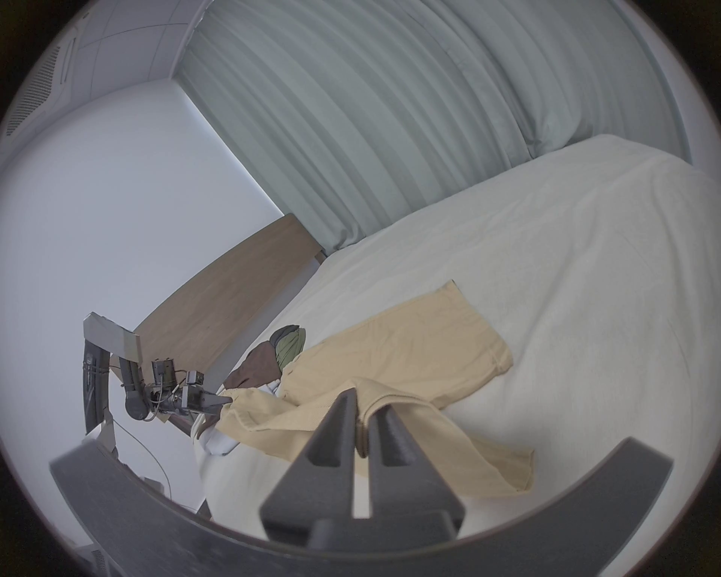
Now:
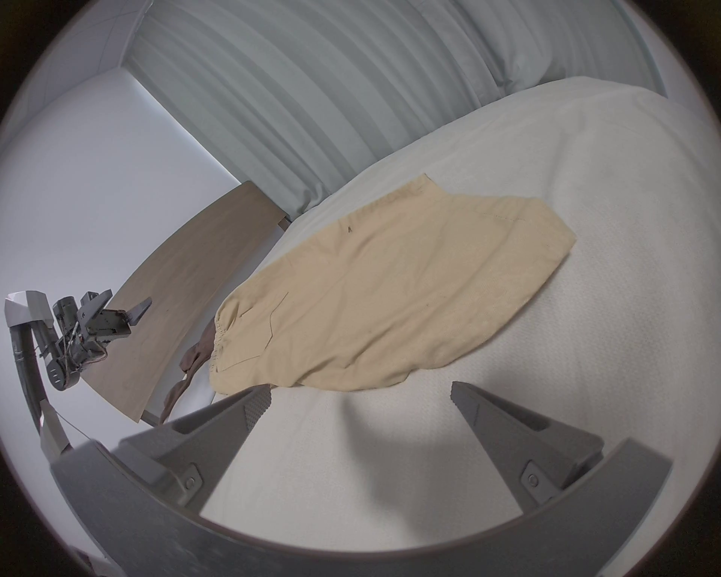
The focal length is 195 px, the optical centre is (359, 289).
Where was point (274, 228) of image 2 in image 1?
[311, 260]
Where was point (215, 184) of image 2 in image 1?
[258, 211]
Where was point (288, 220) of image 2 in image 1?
[324, 254]
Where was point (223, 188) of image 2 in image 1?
[267, 217]
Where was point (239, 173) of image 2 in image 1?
[282, 205]
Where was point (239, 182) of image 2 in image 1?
[282, 213]
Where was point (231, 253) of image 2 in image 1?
[271, 281]
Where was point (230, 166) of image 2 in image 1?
[274, 197]
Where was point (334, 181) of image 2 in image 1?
[369, 224]
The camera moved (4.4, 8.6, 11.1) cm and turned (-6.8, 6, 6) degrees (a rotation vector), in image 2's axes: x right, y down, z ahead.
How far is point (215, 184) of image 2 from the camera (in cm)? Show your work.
In image 1: (258, 211)
Lens distortion: too large to triangulate
Depth by eye ≈ 103.6 cm
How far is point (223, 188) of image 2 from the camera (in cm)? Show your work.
In image 1: (267, 217)
Lens distortion: too large to triangulate
Depth by eye ≈ 108.1 cm
